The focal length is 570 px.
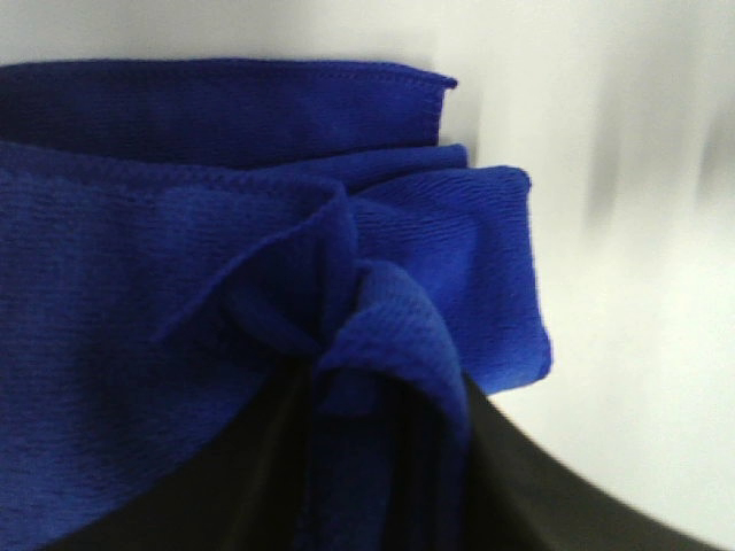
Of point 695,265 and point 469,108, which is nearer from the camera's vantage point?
point 469,108

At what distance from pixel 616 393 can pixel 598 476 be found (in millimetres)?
43

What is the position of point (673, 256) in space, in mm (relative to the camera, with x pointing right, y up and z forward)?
(138, -3, 256)

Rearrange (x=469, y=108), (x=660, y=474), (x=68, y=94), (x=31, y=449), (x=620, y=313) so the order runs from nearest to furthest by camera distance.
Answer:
(x=31, y=449), (x=68, y=94), (x=469, y=108), (x=620, y=313), (x=660, y=474)

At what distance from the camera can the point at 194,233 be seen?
0.115m

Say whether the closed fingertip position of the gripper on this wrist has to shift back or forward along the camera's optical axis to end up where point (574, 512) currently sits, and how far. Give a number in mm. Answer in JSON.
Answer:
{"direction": "back", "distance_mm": 54}

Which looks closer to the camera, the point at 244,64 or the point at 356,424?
the point at 356,424

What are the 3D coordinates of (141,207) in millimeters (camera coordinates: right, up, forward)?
(-44, 9, 113)

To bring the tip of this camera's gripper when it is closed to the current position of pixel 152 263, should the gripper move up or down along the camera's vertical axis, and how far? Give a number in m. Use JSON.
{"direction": "up", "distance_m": 0.029}

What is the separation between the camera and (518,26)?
194 millimetres

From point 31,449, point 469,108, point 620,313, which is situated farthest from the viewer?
point 620,313

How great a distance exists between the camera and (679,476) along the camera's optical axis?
0.301 m

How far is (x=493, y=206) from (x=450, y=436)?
3.19 inches

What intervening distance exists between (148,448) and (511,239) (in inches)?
4.26

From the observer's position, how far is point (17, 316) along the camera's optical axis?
106mm

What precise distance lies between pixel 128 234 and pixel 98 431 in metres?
0.038

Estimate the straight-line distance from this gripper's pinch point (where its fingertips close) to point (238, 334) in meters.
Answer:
0.030

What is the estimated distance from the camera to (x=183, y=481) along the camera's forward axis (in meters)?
0.074

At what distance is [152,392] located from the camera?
0.114 meters

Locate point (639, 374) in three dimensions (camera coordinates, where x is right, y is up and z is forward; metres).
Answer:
(0.127, -0.058, 0.264)

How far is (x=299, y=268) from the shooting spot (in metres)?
0.118

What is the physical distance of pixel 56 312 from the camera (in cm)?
10.7

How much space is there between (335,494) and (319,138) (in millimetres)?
98

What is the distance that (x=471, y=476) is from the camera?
85mm

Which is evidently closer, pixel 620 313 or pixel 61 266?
pixel 61 266

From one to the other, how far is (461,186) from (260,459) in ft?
0.326

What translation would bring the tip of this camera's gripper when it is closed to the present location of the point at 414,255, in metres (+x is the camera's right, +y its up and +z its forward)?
(0.013, 0.030, 0.024)
